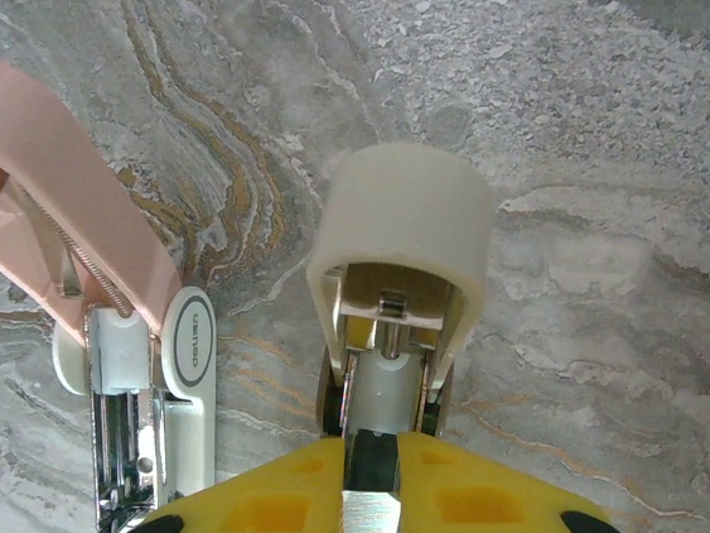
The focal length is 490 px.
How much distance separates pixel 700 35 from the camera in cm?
12.0

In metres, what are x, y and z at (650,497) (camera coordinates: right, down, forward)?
(0.072, 0.056, 0.117)

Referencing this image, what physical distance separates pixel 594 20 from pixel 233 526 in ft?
0.446

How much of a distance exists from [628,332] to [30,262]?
5.22 inches

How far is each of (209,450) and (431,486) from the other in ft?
0.242

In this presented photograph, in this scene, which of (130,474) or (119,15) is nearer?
(130,474)

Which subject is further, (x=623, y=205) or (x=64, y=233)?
(x=623, y=205)

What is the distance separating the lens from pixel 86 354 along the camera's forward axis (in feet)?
0.368

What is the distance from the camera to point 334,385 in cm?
10.6

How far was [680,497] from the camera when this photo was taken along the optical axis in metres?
0.116

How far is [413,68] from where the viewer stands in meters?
0.127

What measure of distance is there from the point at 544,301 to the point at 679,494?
57 mm

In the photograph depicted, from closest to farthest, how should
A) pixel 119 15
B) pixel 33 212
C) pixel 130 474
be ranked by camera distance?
pixel 33 212 → pixel 130 474 → pixel 119 15

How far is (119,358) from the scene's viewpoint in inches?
4.35

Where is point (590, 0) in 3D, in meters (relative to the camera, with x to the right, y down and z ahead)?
(0.060, -0.067, 0.123)

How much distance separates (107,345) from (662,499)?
13.6cm

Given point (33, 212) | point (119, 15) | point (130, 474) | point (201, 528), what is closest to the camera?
point (201, 528)

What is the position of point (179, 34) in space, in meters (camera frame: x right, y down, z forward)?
(-0.047, -0.062, 0.133)

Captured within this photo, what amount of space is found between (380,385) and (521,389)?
4.2cm

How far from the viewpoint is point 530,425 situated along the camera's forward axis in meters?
0.120

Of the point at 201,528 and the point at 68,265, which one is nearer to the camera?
the point at 201,528

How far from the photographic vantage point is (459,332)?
6.9 cm

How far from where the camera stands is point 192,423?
0.394 feet
